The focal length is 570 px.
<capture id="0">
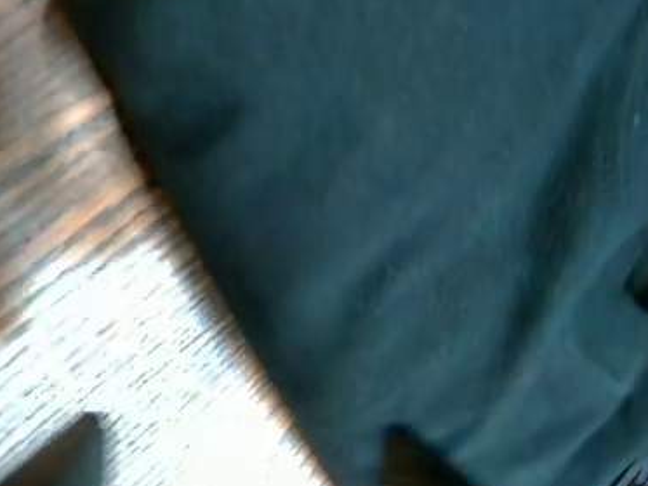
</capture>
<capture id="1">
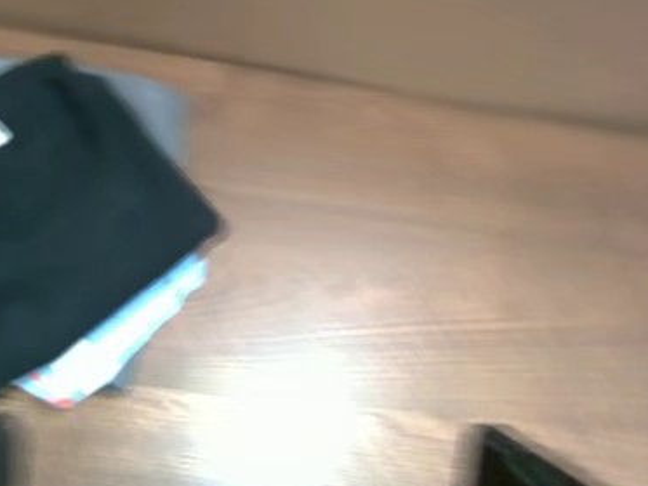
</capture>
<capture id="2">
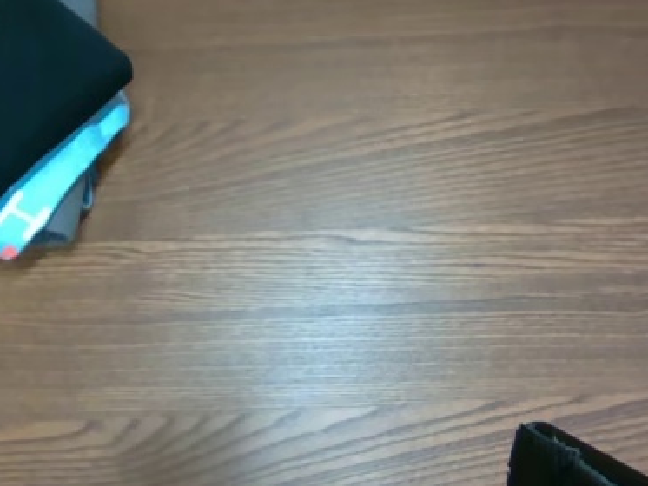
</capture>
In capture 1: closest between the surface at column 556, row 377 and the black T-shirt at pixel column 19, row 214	black T-shirt at pixel column 19, row 214
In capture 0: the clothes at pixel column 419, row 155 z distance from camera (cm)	14.7
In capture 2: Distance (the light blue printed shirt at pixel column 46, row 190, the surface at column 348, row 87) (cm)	31.8
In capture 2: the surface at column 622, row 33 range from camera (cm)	65.2
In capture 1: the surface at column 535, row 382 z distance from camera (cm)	60.5
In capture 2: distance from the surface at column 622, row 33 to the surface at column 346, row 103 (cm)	31.5
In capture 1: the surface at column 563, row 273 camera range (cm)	66.6
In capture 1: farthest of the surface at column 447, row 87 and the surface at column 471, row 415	surface at column 447, row 87
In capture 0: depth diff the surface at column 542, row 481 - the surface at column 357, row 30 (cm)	14.1
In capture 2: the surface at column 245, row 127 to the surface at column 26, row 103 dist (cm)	21.7
